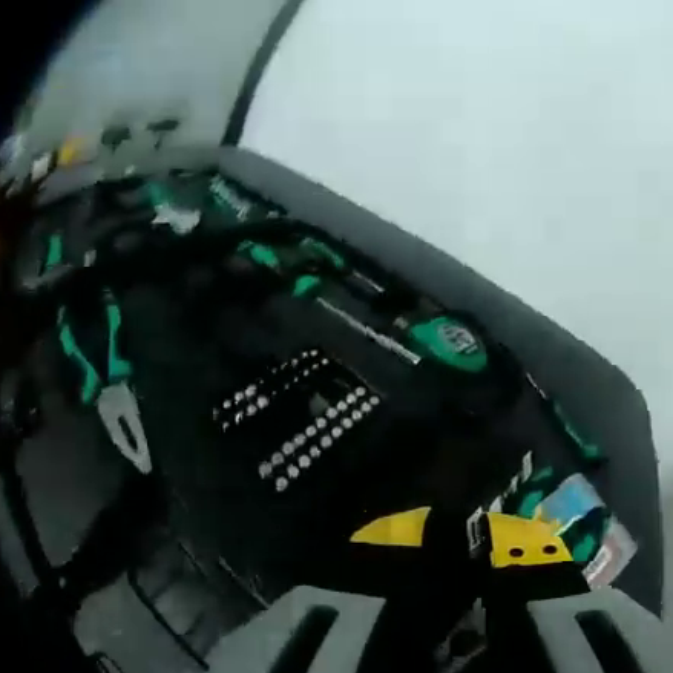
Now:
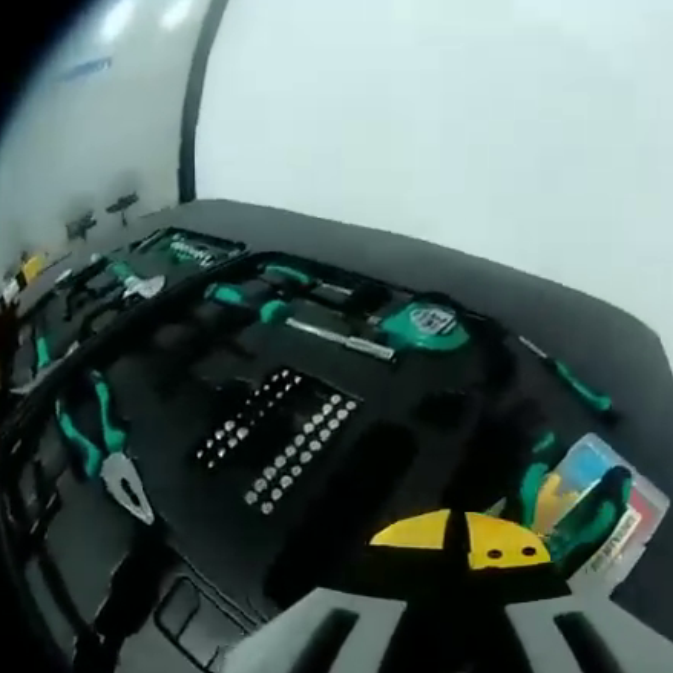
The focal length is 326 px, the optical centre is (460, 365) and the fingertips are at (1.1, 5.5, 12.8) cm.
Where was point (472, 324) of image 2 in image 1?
[492, 351]
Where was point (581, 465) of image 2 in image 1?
[567, 499]
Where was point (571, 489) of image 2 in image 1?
[556, 518]
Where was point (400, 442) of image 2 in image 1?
[417, 446]
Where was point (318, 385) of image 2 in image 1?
[344, 372]
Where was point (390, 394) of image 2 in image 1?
[410, 399]
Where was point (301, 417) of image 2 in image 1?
[324, 401]
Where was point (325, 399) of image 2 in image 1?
[350, 388]
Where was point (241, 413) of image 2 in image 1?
[264, 380]
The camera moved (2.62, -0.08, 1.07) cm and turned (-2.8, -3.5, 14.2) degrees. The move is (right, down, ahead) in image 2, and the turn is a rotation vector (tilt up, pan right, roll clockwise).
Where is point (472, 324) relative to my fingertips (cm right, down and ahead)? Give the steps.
Same point in image 1: (492, 351)
Lens distortion: small
With the camera's turn undone = (492, 351) rotated by (2.8, 3.5, -14.2) degrees = (506, 325)
Parallax in x = 506 - 472 = 34 px
Pixels from centre = 506 - 460 = 46 px
Depth = (focal length × move right - pixels from centre × move ahead) / parallax = (326 × 2.62 - 46 × 1.07) / 34 = (854.12 - 49.22) / 34 = 804.9 / 34 = 23.7 cm
Right of the camera = (x - centre x) × depth / focal length = (472 - 460) × 23.7 / 326 = 0.9 cm
Down from the camera = (y - centre y) × depth / focal length = (324 - 365) × 23.7 / 326 = -3.0 cm
From the fingertips = (right, down, depth) - fingertips = (0.9, -3.0, 23.7) - (1.1, 5.5, 12.8) = (-0.2, -8.5, 10.9) cm
Between the fingers? no
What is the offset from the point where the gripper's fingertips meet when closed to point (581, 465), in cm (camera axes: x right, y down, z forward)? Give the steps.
Same point in image 1: (567, 499)
Lens distortion: too large to triangulate
Depth ≈ 17.3 cm
Right of the camera ≈ 7.0 cm
Down from the camera ≈ 5.8 cm
From the fingertips = (right, down, depth) - fingertips = (7.0, 5.8, 17.3) - (1.1, 5.5, 12.8) = (5.9, 0.3, 4.5) cm
Between the fingers? no
